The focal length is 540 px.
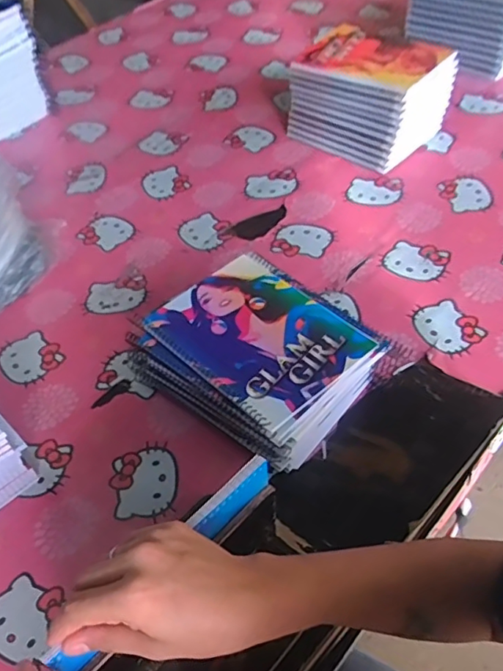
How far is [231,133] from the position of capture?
1049mm

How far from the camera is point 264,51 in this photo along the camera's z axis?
51.37 inches

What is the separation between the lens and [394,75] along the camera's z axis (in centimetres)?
87.6

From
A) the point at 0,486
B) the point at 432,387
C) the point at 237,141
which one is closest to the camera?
the point at 0,486

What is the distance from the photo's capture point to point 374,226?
0.838m

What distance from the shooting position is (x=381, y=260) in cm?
79.1

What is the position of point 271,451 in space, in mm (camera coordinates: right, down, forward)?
(20, 117, 529)

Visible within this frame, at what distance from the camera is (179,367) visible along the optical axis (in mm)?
557

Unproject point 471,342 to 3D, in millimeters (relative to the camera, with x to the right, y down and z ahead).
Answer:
(262, 15, 670)

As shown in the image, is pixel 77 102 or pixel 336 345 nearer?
pixel 336 345

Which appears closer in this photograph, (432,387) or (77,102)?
(432,387)

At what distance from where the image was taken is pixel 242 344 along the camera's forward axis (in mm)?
557

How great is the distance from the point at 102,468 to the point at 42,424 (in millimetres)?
102

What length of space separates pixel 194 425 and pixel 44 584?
22.5 cm

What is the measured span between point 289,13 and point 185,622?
4.746 feet

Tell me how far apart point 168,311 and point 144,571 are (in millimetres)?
347

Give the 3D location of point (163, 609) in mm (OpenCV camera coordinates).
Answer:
(-49, 152, 277)

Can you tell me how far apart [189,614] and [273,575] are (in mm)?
62

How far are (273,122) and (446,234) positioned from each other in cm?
41.3

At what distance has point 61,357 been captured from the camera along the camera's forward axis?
2.264 ft

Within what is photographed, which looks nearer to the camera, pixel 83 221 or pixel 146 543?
pixel 146 543

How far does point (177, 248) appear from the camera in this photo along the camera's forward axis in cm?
83.1

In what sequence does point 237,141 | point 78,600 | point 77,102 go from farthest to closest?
point 77,102
point 237,141
point 78,600
